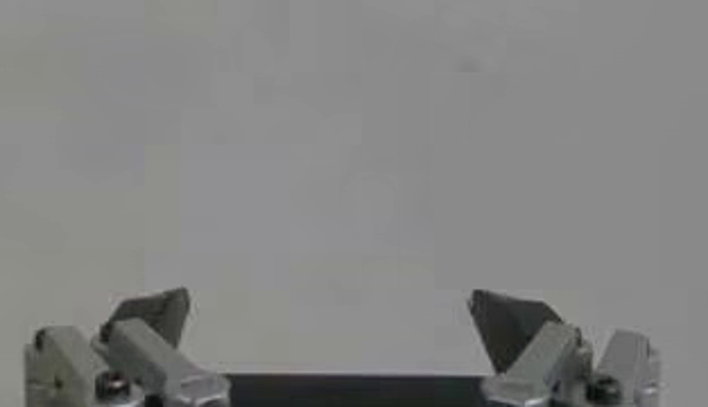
Q: Distance, the point at [462, 57] to the point at [256, 290]?
A: 0.088 metres
B: 0.187 metres
A: B
Q: How far off is the point at [256, 290] from whoever took this picture?
A: 0.450 metres
B: 0.226 metres
A: A
Q: Give the depth of the point at [41, 89] relative to the camera.
A: 0.986 metres
B: 0.552 metres
A: B
Q: Which is farther from the spot the photo was taken from, the point at [460, 333] or the point at [46, 66]?
A: the point at [46, 66]
B: the point at [460, 333]
A: A
Q: How far is the point at [462, 57] from me, looking through this camera?
A: 0.723 metres
B: 0.369 metres
A: B
Q: Give the range difference of the point at [338, 333] relative to the point at [641, 136].
A: 0.158 metres
B: 0.095 metres
A: B
Q: I want to know how far the point at [641, 136] is from the point at [460, 333].
A: 0.532 metres
B: 0.262 metres
C: 0.129 metres
D: 0.064 metres
A: C
Q: Compute the norm of the vector from the point at [338, 333] to the point at [46, 66].
A: 0.160 metres
B: 0.315 metres
A: B
